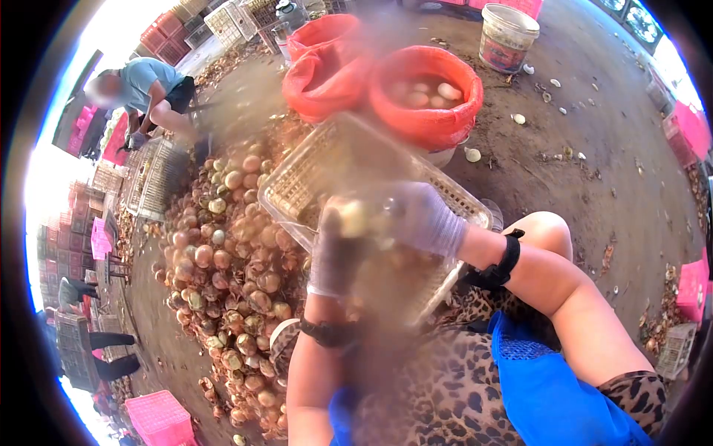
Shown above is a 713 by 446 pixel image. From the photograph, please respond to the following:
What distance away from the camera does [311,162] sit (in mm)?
657

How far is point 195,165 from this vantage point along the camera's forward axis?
1.02 m

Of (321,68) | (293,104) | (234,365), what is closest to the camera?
(293,104)

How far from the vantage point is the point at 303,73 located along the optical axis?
0.58 metres

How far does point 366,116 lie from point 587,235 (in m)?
1.02

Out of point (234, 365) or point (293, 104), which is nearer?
point (293, 104)

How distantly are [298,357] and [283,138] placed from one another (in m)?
0.89

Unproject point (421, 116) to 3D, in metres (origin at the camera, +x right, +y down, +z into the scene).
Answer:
(0.112, -0.284, 0.512)

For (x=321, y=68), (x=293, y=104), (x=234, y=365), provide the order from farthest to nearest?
(x=234, y=365) > (x=321, y=68) > (x=293, y=104)

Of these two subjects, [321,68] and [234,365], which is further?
[234,365]

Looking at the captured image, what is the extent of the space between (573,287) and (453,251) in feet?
0.62

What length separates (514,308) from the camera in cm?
32.8

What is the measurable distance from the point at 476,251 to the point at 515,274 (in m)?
0.07

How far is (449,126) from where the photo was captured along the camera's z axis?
523 mm

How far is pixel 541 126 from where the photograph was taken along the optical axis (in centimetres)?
84.2

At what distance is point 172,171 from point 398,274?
1.49 m

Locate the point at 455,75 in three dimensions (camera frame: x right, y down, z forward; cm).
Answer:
(24.0, -47.3, 55.0)

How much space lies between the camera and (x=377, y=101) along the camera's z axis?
20.46 inches

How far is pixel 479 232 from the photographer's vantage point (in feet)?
0.90

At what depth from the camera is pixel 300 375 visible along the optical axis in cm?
27.6

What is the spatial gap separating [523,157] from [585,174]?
41.2 cm

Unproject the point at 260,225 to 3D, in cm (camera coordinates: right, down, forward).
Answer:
(-46.2, -2.0, 82.6)
